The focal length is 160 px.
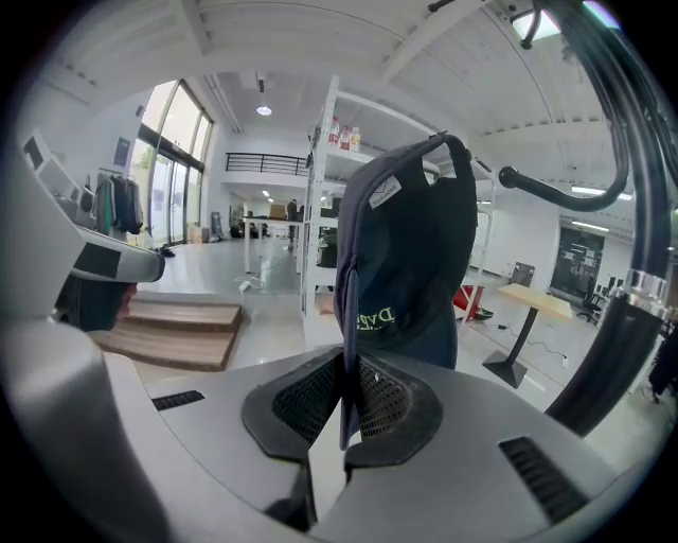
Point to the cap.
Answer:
(408,256)

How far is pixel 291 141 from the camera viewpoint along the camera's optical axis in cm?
478.5

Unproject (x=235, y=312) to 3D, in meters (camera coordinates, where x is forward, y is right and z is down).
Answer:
(1.275, -1.005, 0.388)

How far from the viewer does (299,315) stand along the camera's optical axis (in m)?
1.719

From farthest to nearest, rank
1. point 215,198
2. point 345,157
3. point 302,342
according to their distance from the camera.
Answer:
point 215,198
point 302,342
point 345,157

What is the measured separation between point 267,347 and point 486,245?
2461 mm

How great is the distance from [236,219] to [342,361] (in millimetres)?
7106

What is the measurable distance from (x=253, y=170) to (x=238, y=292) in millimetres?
5754

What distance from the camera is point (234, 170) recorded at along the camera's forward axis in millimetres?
4759

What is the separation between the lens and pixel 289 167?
5.217 meters

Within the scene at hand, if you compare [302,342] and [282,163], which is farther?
[282,163]

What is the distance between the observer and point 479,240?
11.652 ft

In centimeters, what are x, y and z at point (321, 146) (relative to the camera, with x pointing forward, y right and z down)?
(76.4, -13.3, -69.2)

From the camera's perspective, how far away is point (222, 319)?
1.138 meters

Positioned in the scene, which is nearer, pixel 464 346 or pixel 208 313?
pixel 208 313

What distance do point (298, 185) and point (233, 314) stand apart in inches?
215.87

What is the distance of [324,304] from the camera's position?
1432 millimetres

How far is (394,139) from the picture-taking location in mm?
1155
